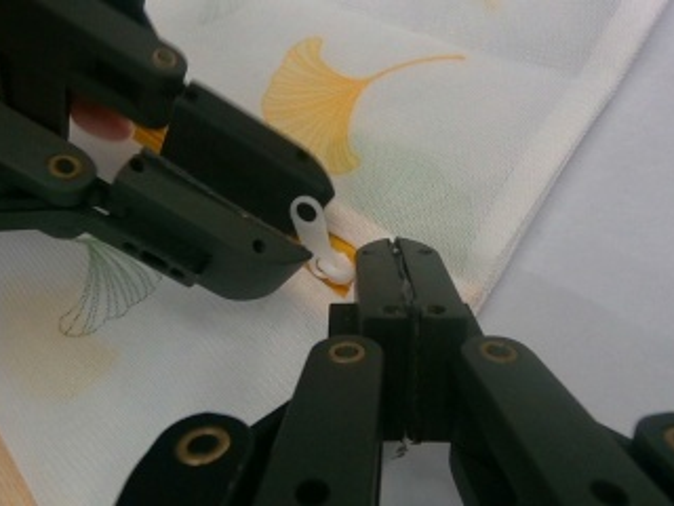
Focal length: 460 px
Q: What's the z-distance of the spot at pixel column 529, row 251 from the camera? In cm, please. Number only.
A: 10.8
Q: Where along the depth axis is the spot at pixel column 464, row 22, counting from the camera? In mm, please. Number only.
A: 137
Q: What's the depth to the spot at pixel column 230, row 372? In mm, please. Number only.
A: 119
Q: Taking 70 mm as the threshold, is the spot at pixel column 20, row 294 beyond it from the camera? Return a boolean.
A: True
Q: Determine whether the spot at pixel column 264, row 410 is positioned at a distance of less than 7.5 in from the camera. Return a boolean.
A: True
